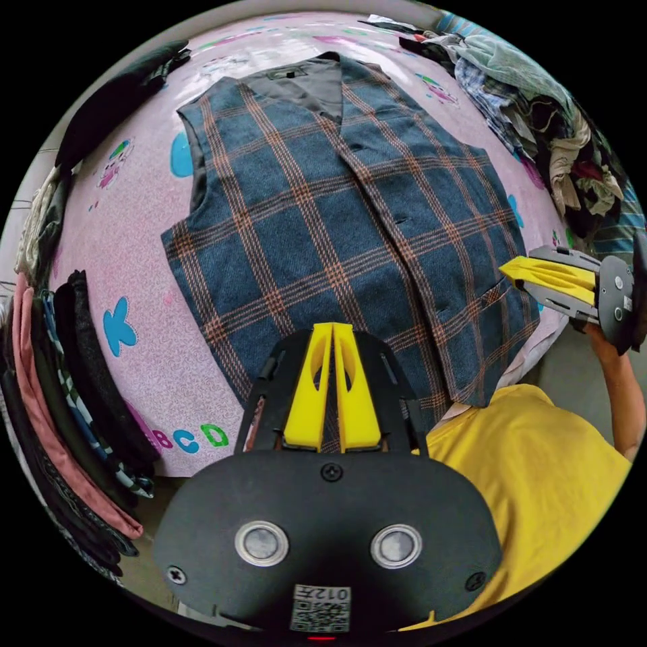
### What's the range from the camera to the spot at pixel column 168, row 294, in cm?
17.4

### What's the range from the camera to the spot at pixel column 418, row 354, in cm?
19.7

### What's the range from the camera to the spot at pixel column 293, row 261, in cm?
17.3

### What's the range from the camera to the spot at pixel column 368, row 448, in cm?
6.1

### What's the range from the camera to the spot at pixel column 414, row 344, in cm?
19.5

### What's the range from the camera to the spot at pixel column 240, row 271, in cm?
16.8

